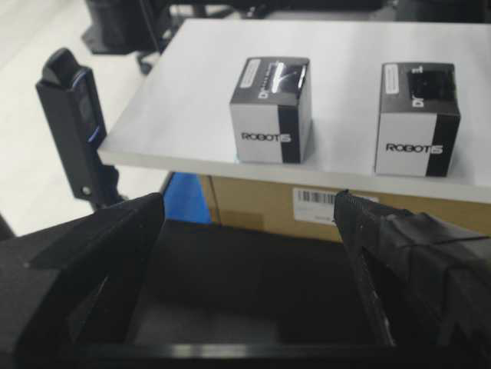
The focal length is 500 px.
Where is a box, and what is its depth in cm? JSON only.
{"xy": [271, 100], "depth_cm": 33.8}
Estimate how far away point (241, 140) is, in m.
0.36
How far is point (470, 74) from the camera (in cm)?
42.2
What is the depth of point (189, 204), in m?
0.59
